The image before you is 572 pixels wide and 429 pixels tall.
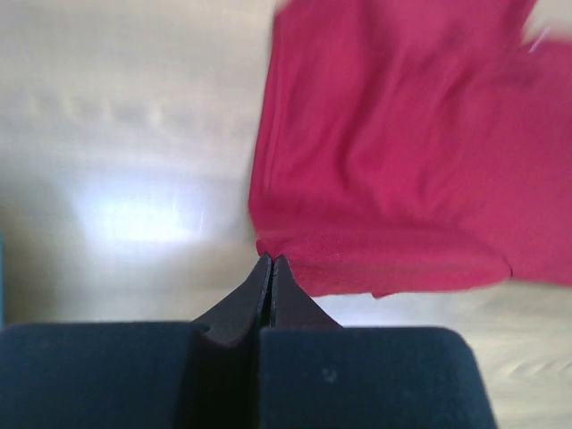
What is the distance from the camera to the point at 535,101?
37.5cm

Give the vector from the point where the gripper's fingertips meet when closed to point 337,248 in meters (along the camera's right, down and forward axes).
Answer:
(0.044, 0.004, 0.121)

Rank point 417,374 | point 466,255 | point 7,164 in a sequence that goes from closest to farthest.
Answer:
point 417,374
point 7,164
point 466,255

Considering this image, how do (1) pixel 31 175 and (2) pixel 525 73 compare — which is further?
(2) pixel 525 73

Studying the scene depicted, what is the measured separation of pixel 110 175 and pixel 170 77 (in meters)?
0.093

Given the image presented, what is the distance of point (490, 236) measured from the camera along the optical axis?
1.115ft

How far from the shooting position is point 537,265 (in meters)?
0.359

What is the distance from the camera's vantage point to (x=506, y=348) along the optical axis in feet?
1.149

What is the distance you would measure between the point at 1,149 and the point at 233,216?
0.566 ft

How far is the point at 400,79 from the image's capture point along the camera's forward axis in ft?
1.070

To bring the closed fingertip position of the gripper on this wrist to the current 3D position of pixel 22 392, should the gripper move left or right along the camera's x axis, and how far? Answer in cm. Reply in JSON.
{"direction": "left", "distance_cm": 1.7}

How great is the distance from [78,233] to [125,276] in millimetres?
47

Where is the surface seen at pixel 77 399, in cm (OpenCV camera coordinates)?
(-1.8, 1.5, 3.0)

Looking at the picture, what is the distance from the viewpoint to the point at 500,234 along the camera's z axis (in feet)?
1.133

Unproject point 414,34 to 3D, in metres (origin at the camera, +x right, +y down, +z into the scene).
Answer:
(0.120, -0.176, 0.331)

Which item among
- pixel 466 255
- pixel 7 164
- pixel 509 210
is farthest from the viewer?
pixel 509 210

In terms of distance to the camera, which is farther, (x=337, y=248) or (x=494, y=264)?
(x=494, y=264)

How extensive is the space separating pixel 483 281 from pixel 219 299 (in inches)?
9.84

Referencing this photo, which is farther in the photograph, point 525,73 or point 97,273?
point 525,73

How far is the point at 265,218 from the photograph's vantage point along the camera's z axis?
11.24 inches

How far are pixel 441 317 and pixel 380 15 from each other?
294 mm

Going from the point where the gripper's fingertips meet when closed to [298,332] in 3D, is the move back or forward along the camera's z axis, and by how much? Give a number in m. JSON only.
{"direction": "back", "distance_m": 0.115}

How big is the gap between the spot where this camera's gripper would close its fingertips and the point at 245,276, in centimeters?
14.4

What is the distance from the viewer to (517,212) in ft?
1.162

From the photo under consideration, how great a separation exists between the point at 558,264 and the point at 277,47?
360 millimetres

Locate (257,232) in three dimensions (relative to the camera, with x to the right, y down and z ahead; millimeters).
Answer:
(-25, 11, 287)

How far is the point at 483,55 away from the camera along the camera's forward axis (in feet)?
1.173
